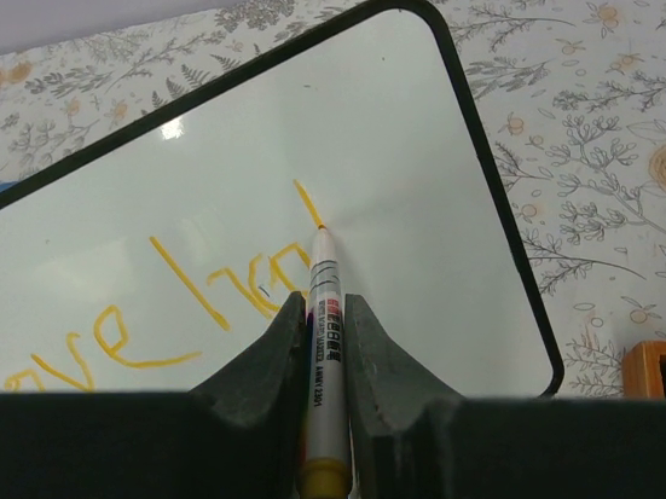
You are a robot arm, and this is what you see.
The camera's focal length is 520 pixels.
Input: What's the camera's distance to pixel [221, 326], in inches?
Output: 9.0 inches.
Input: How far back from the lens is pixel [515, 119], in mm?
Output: 369 millimetres.
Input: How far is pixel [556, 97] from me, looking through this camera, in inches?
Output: 14.5 inches.
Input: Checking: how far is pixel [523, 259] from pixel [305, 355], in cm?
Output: 14.6 centimetres.
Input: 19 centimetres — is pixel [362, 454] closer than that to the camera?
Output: Yes.
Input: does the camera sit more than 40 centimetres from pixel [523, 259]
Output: No.
